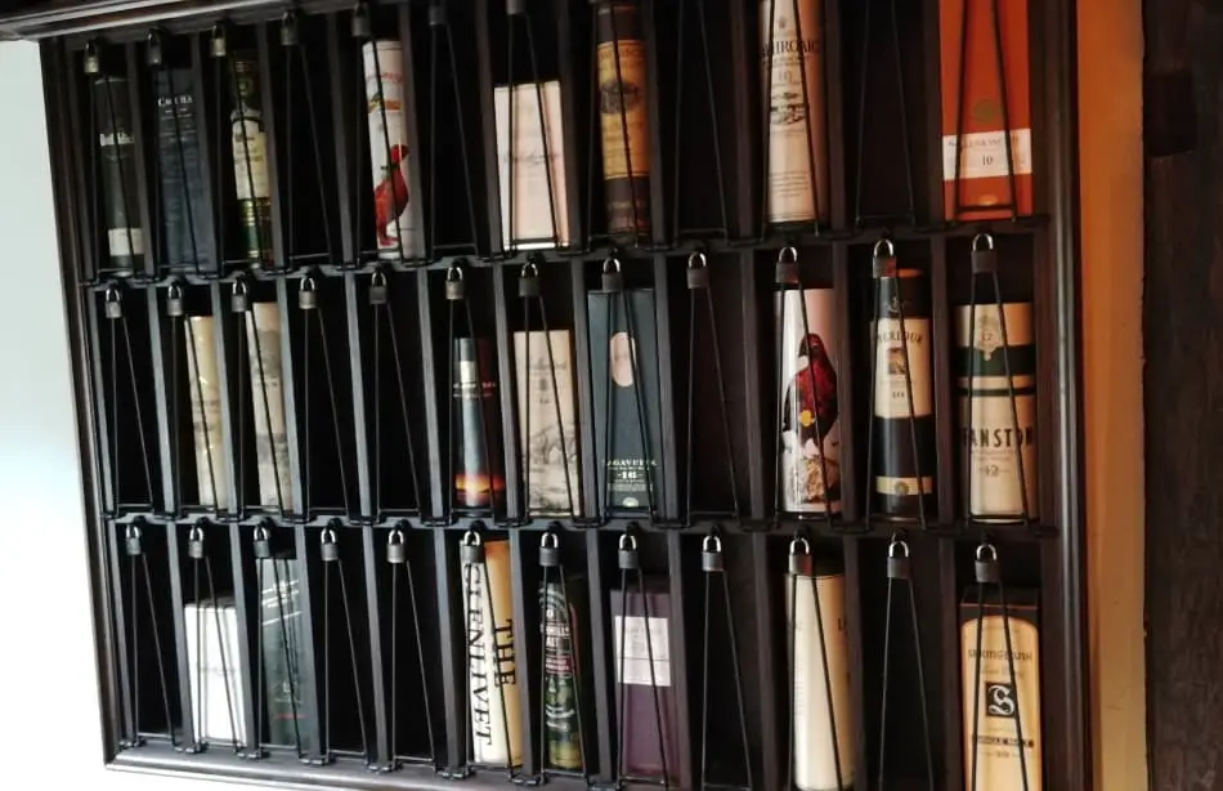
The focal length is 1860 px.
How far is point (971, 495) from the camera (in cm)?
232.7
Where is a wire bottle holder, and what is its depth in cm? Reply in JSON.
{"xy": [715, 351], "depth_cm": 249.2}
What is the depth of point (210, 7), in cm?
253.8
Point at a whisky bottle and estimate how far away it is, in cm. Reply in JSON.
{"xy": [897, 401], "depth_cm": 235.0}
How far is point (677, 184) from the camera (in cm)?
244.1
